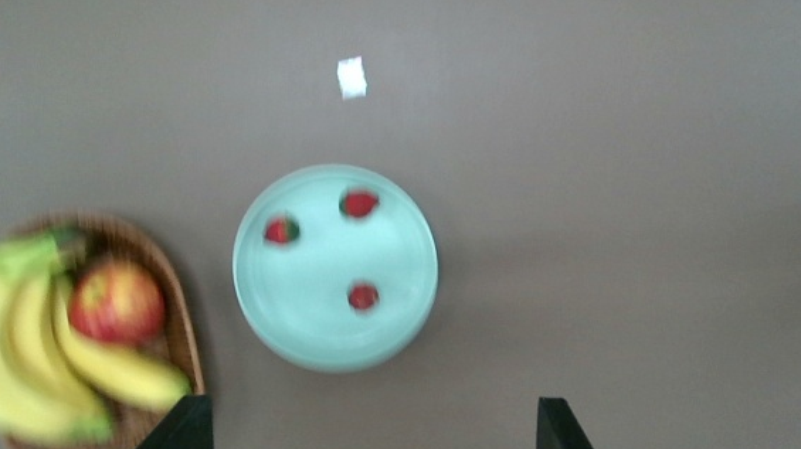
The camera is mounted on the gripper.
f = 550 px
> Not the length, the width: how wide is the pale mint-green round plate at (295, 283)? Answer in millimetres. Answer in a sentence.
The pale mint-green round plate at (295, 283) has a width of 197 millimetres.
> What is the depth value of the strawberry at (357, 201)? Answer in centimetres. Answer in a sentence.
Relative to the camera, the strawberry at (357, 201) sits at a depth of 54.2 centimetres.
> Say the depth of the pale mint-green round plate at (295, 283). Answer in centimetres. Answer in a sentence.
Seen from the camera, the pale mint-green round plate at (295, 283) lies at a depth of 55.6 centimetres.
